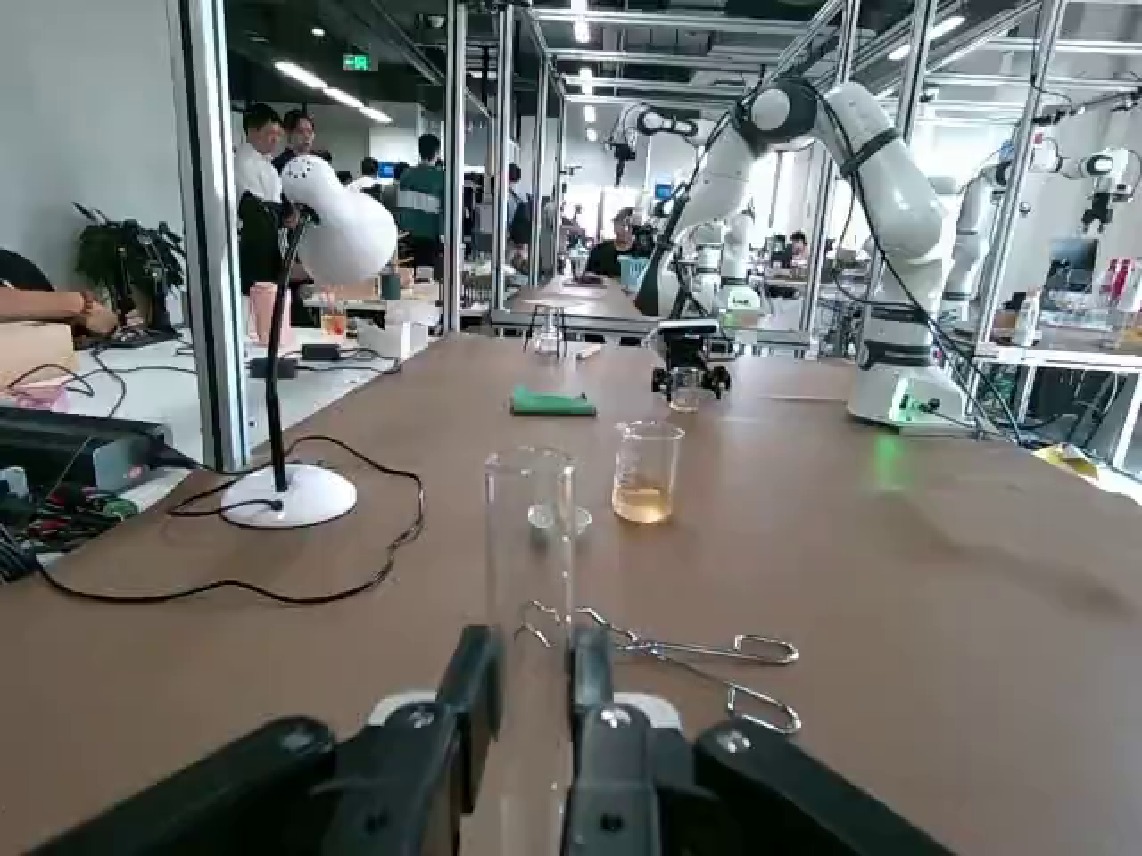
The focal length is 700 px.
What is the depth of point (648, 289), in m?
1.448
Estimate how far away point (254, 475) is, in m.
0.756
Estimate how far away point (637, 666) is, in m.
0.508
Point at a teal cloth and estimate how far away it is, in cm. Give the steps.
Location: (529, 402)
Endpoints: (513, 400), (587, 400)
Span in pixels = 587 - 513 = 74 px
Real span ≈ 13.7 cm
Depth = focal length * real span / span in pixels = 700 * 13.7 / 74 = 129.6 cm
